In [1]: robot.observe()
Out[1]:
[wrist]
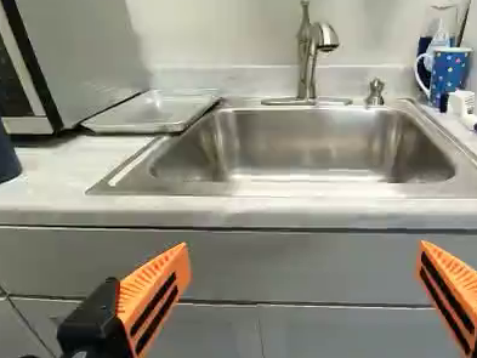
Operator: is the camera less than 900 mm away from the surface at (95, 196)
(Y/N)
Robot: Y
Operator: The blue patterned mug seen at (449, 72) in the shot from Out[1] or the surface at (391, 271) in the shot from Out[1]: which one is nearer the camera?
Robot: surface at (391, 271) in the shot from Out[1]
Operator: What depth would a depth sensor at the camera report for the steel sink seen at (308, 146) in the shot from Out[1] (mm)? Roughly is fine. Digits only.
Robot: 815
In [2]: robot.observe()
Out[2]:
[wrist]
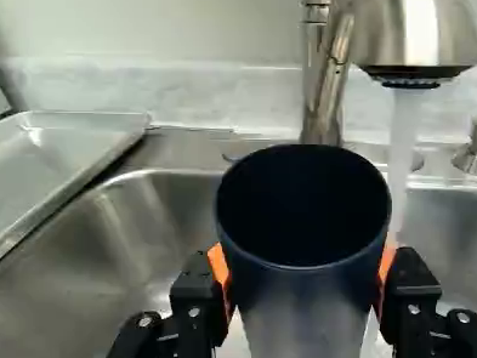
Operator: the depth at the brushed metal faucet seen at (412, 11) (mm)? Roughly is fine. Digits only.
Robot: 102
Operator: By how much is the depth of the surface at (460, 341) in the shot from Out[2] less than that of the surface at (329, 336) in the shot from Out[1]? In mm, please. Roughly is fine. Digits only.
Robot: 402
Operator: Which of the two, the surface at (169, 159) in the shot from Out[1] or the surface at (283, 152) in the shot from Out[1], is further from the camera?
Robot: surface at (283, 152) in the shot from Out[1]
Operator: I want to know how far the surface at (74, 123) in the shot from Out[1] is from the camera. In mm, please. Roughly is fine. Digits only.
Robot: 697
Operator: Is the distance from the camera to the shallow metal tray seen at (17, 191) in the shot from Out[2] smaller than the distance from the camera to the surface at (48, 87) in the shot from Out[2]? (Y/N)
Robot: Y
